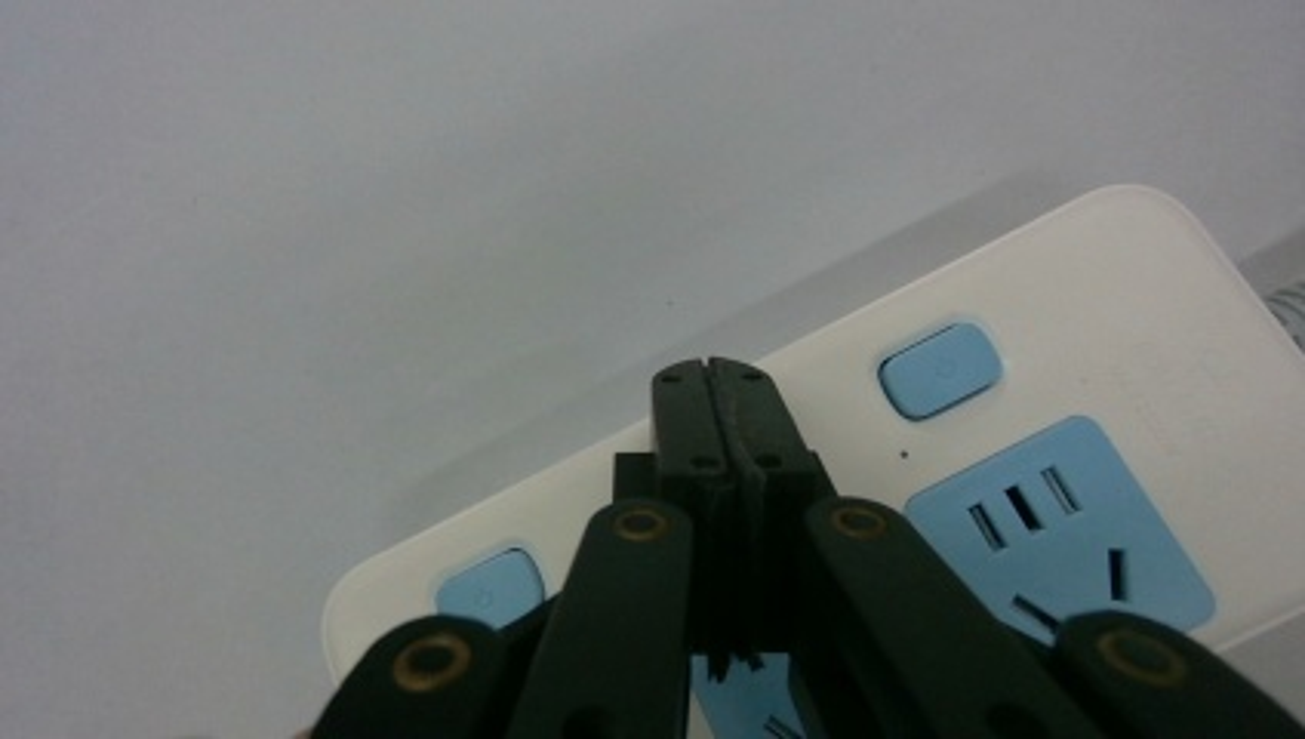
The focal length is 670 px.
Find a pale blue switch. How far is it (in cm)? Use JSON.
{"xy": [943, 367], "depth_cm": 11.0}
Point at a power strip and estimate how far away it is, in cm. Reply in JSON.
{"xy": [1100, 321], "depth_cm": 11.0}
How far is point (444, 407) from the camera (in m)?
0.152
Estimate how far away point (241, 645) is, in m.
0.147
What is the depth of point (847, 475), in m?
0.110
